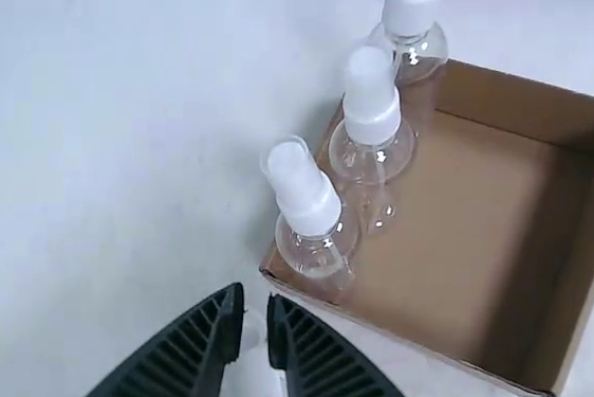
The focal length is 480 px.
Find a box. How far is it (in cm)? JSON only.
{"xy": [480, 212], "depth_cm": 31.7}
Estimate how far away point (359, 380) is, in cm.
10.1
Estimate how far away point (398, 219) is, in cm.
32.4
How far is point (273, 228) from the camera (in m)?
0.34
